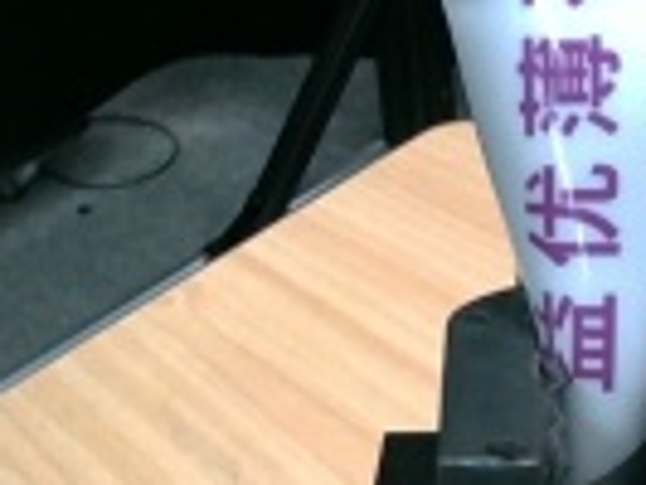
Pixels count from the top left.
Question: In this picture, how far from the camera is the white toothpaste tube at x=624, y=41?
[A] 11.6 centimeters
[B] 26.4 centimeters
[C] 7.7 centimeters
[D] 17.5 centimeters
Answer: C

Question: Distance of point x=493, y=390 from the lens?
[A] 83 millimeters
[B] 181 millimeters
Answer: A

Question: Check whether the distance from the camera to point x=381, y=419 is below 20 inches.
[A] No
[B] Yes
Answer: B

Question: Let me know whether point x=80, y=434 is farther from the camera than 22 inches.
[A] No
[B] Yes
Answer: A

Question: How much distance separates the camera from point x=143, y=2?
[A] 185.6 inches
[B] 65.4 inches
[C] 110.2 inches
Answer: B

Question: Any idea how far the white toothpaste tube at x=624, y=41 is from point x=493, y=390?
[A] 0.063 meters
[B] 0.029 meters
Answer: B

